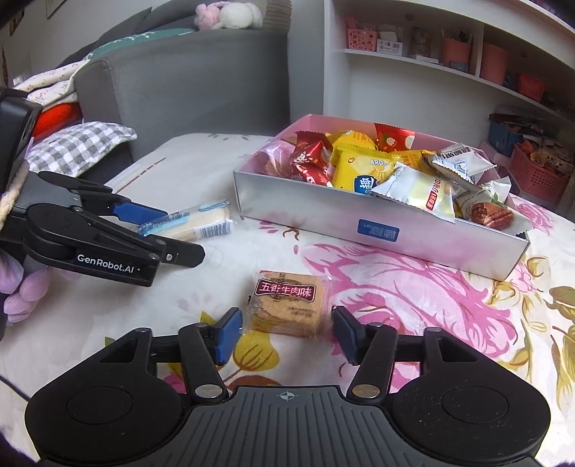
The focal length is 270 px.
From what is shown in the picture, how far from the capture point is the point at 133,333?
8.1cm

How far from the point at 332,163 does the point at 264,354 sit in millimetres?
176

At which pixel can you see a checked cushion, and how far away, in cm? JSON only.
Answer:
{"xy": [79, 144], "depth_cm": 31.3}

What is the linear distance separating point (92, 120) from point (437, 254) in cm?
65.4

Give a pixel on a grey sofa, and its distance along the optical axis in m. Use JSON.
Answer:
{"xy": [187, 83], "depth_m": 0.502}

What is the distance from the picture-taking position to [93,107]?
15.52 inches

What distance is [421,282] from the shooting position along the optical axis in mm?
178

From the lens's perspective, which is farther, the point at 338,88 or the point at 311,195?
the point at 338,88

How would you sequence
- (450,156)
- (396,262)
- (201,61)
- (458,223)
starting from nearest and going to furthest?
(458,223) → (396,262) → (450,156) → (201,61)

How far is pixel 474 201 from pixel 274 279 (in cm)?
17.2

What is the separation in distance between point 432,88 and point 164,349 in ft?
3.902

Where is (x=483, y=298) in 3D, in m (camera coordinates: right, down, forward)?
(0.149, 0.038, 0.163)

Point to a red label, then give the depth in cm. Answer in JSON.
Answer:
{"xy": [285, 290], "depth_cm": 14.1}

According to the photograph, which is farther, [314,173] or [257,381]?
[314,173]

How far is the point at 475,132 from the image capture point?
860 mm

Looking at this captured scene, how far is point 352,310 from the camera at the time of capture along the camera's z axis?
0.166 meters

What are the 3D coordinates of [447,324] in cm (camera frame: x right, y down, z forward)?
(10.6, 5.1, 15.1)

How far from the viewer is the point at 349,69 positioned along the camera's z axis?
858 millimetres

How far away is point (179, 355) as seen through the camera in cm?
8.5

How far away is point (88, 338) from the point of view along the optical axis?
0.150 metres
